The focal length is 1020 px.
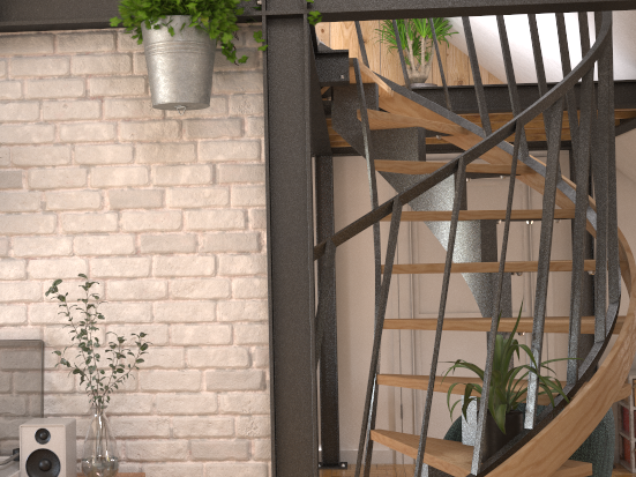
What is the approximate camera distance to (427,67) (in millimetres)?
7316

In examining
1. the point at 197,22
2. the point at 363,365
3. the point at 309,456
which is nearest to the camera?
the point at 197,22

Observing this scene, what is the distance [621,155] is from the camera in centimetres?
737

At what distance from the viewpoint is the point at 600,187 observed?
387cm

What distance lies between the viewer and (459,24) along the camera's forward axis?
7213 millimetres

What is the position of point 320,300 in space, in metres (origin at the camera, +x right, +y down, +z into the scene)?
(0.01, 0.20, 3.33)

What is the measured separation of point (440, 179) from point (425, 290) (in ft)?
14.9

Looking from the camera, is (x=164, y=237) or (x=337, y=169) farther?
(x=337, y=169)

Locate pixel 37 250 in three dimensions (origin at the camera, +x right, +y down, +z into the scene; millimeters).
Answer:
(-886, 37, 3190)

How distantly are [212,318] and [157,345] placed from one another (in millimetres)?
195

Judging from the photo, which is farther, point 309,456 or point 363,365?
point 363,365

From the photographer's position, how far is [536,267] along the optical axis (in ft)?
14.1

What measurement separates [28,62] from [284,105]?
833 mm

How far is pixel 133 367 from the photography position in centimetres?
318

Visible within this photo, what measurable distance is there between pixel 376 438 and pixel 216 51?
1838mm

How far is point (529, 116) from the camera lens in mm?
3494

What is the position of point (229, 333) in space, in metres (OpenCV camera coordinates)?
(-0.28, 0.29, 3.17)

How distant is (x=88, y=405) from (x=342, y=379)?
4.82 metres

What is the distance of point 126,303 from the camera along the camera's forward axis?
318cm

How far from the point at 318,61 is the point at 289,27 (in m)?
1.35

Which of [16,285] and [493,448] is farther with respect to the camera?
[493,448]

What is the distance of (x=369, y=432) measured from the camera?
4291mm

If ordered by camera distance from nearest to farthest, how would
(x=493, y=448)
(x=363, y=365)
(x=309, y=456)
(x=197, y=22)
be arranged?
1. (x=197, y=22)
2. (x=309, y=456)
3. (x=493, y=448)
4. (x=363, y=365)
